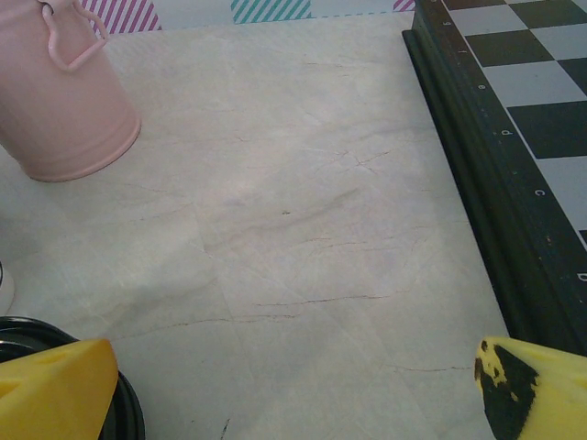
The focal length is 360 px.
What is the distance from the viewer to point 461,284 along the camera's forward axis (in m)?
0.171

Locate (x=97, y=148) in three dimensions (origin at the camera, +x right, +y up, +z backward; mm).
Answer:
(-131, 50, -245)

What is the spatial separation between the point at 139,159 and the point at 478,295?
0.228m

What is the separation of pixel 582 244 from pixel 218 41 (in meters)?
0.348

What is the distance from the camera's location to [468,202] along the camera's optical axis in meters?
0.196

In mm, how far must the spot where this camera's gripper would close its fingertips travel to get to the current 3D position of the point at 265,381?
70

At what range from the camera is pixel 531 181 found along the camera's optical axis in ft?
0.501

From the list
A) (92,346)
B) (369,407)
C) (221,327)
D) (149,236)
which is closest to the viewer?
(92,346)

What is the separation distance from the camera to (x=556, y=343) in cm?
12.5

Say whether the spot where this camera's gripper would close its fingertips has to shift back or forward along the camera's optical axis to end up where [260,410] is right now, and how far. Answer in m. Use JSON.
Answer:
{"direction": "forward", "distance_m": 0.053}

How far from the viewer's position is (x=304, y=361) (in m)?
0.156

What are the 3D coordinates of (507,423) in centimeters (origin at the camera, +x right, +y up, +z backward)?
(4.9, -4.6, -8.1)

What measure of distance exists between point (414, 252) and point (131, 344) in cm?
14.6

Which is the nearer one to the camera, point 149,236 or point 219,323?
point 219,323

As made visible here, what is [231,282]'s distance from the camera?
18.5 centimetres

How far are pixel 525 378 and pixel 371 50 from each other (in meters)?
0.305

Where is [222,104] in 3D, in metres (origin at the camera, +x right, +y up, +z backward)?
(-0.054, 0.094, -0.290)

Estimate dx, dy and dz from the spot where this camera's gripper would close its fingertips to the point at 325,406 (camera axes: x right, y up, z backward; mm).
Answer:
(13, -40, -52)

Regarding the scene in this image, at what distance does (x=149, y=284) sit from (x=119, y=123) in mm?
129

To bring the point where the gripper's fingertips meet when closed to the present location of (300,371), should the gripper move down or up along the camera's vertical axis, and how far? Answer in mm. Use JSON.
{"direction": "down", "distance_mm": 29}

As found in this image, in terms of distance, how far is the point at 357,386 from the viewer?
148mm

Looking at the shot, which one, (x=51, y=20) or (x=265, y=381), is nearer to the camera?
(x=265, y=381)

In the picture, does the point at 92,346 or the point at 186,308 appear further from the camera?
the point at 186,308

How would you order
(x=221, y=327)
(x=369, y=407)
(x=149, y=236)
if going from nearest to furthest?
(x=369, y=407) < (x=221, y=327) < (x=149, y=236)

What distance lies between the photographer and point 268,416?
14.4 centimetres

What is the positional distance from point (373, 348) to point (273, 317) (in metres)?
0.047

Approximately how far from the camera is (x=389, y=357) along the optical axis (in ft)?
0.504
